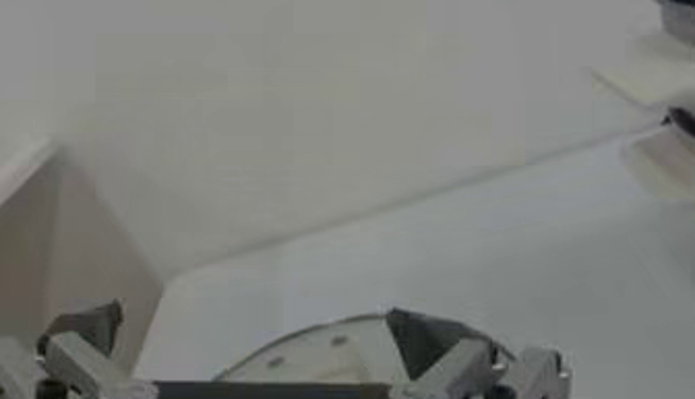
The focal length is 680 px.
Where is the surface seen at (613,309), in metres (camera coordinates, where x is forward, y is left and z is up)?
(0.519, -0.182, -0.075)

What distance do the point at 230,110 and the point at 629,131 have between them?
1.330ft

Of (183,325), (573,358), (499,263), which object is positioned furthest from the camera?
(183,325)

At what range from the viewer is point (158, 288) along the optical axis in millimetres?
794

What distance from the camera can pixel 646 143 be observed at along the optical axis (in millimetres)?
428

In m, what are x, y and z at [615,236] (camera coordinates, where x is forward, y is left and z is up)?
(0.593, -0.211, -0.028)

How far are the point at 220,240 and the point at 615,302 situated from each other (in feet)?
1.361

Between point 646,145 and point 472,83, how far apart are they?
0.302 meters

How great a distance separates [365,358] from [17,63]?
18.70 inches

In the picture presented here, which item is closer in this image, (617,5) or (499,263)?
(499,263)

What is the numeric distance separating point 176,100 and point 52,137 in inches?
5.94

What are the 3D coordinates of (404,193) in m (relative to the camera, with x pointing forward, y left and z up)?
(0.757, -0.058, 0.008)

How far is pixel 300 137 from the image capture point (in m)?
0.727

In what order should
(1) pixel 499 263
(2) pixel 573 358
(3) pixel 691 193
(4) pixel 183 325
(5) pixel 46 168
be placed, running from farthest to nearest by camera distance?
(5) pixel 46 168 → (4) pixel 183 325 → (1) pixel 499 263 → (2) pixel 573 358 → (3) pixel 691 193

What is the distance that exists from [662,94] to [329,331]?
0.330m

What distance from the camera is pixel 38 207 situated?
0.747 m

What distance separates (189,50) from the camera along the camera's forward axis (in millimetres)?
685

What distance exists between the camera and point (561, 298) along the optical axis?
54.7 cm

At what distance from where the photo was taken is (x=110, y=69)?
689 millimetres

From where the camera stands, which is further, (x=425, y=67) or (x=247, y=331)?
(x=425, y=67)

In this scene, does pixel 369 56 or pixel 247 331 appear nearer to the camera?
pixel 247 331

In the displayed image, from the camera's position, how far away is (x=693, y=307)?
499 mm

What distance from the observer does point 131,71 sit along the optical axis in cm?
69.1
